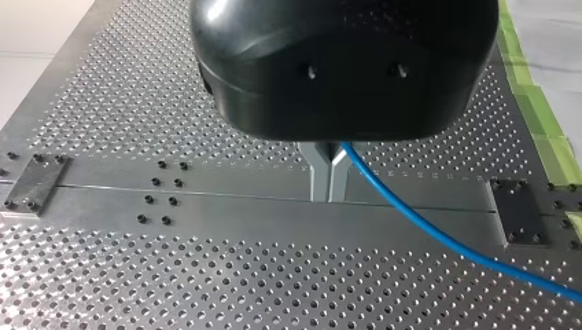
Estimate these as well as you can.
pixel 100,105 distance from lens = 26 in
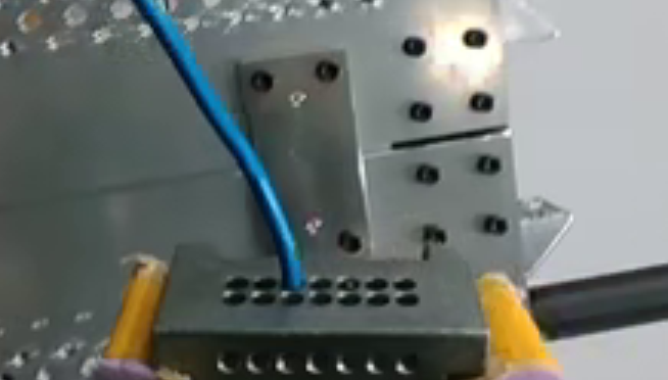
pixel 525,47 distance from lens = 18 in
